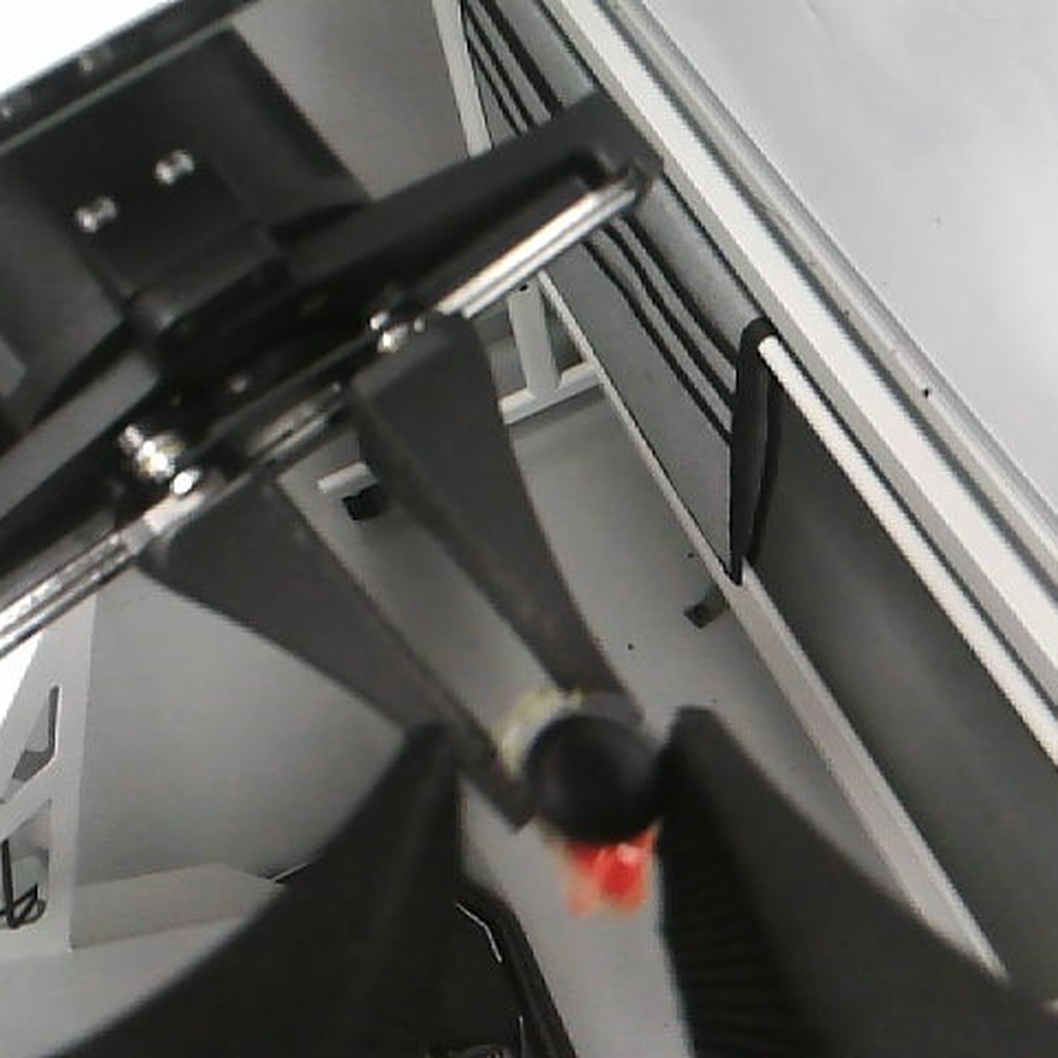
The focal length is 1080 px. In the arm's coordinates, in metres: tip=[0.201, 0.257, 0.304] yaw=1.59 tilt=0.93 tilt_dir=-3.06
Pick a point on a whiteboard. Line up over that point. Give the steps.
Whiteboard: at (999, 179)
Where the gripper would land: (573, 799)
Offset right in the picture ~ 0.109 m
Offset up in the picture ~ 0.183 m
Picture right, in the arm's axes = (cos(yaw), sin(yaw)) = (cos(1.59), sin(1.59)) = (-0.019, 1.000)
Picture up, in the arm's axes = (-sin(yaw), cos(yaw)) = (-1.000, -0.019)
Move = offset right * picture right + offset up * picture up = 0.109 * (-0.019, 1.000) + 0.183 * (-1.000, -0.019) = (-0.185, 0.106) m
New position = tip + move = (0.201, 0.257) + (-0.185, 0.106) = (0.016, 0.363) m
Distance to move = sqrt((-0.185)**2 + 0.106**2) = 0.213 m
Lined up before the move (within 0.02 m)? 0.213 >= 0.02, so no
